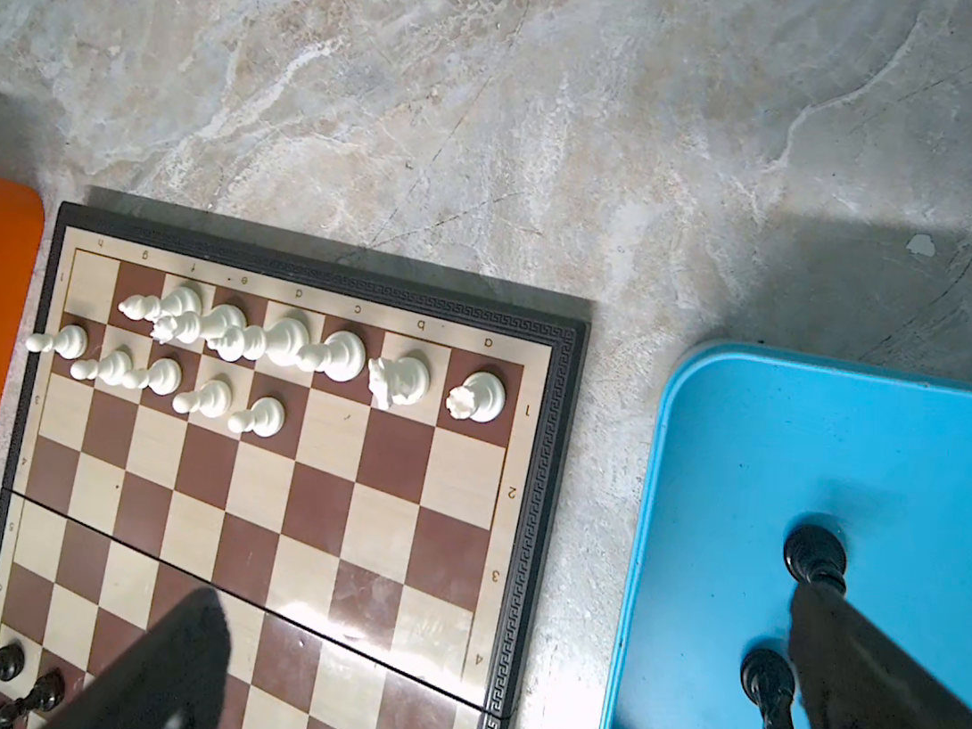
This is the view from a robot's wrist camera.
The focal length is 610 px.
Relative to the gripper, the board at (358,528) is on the left.
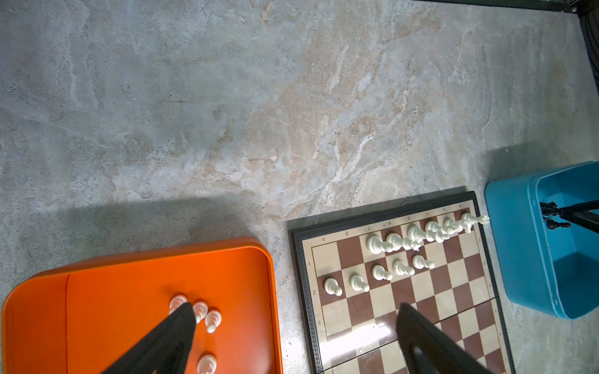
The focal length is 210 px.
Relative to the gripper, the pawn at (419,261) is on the right.
